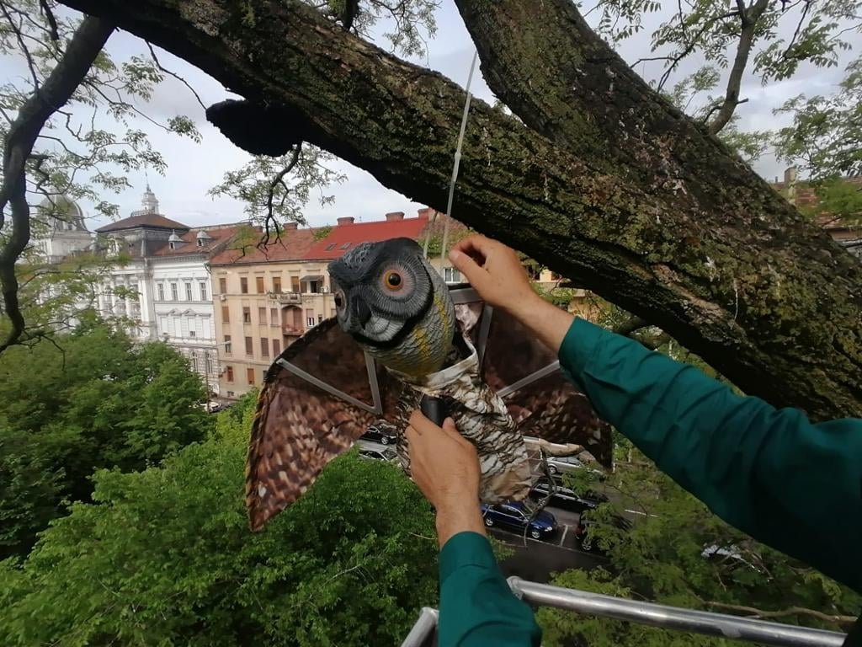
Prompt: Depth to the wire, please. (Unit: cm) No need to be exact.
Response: approx. 86 cm

